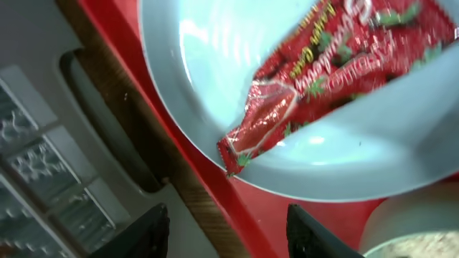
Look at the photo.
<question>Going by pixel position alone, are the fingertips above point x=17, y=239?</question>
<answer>yes</answer>
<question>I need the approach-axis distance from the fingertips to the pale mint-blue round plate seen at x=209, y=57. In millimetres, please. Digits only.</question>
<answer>84</answer>
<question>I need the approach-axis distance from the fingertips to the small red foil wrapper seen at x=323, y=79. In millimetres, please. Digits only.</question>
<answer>40</answer>
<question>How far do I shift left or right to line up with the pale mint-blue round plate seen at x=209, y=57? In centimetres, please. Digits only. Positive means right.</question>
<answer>-1.2</answer>
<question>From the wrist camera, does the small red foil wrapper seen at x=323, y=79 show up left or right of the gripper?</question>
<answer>right</answer>
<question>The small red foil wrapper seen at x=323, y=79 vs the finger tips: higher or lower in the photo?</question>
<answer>higher</answer>
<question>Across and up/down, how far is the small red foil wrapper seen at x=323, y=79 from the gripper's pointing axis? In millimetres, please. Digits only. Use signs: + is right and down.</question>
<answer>(46, -46)</answer>
